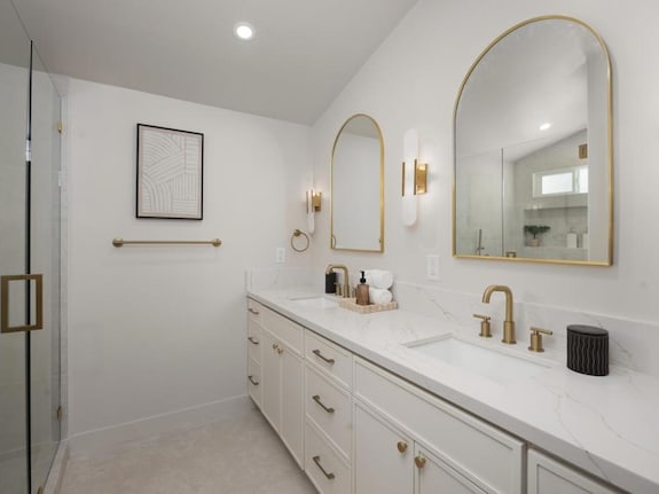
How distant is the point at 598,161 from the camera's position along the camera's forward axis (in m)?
1.08

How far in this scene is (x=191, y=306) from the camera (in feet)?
8.00

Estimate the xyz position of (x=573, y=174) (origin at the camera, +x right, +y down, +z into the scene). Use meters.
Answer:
(0.86, -0.25, 1.14)

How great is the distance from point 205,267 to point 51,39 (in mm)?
1514

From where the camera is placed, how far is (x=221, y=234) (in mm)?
2529

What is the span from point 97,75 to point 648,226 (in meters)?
2.79

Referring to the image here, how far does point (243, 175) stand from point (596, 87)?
2174 millimetres

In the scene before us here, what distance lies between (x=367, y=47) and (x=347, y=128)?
1.69 ft

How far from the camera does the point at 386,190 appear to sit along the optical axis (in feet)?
6.71

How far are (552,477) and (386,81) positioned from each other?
2.01 m

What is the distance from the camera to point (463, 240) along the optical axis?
155 cm

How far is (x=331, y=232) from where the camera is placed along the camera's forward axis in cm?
257

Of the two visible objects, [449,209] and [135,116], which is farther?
[135,116]

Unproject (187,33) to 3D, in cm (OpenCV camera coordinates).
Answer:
(-79, -119, 191)

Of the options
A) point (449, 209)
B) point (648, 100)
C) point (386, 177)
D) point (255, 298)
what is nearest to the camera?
point (648, 100)

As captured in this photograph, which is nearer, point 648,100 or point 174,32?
point 648,100

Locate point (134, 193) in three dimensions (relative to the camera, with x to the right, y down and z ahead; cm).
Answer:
(-127, -35, 226)

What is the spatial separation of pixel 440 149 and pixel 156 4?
162 cm

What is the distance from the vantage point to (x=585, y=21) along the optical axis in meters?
1.12

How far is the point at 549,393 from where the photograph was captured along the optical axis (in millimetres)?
843

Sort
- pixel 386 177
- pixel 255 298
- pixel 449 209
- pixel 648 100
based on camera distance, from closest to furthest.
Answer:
pixel 648 100
pixel 449 209
pixel 386 177
pixel 255 298

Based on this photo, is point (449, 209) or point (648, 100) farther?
point (449, 209)

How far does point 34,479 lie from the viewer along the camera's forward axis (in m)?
1.55
